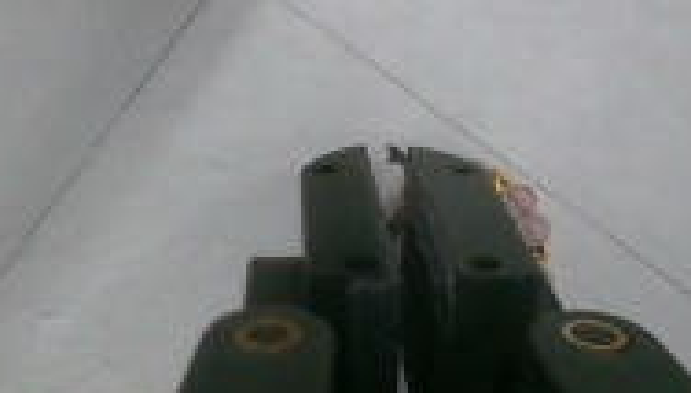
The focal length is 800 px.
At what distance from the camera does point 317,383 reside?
0.071m

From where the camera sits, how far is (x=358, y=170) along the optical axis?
0.341ft

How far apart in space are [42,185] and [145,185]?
0.014 meters

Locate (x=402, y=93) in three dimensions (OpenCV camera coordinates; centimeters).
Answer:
(0.8, -1.4, 11.1)

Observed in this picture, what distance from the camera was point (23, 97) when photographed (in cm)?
11.1

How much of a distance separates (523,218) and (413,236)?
0.020 meters

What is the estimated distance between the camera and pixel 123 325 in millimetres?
107

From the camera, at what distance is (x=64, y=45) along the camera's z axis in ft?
0.368

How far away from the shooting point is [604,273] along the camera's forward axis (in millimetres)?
107

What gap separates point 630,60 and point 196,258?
65 mm

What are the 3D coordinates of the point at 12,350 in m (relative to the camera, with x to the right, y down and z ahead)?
(-0.045, 0.021, 0.106)

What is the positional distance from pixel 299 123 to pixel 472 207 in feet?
0.104

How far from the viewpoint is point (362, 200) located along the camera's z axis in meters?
0.093

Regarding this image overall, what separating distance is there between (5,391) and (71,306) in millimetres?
15

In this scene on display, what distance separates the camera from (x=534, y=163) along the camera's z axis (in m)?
0.110

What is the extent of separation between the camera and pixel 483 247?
0.272 ft

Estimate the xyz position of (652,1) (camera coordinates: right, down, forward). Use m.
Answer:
(0.042, -0.026, 0.113)
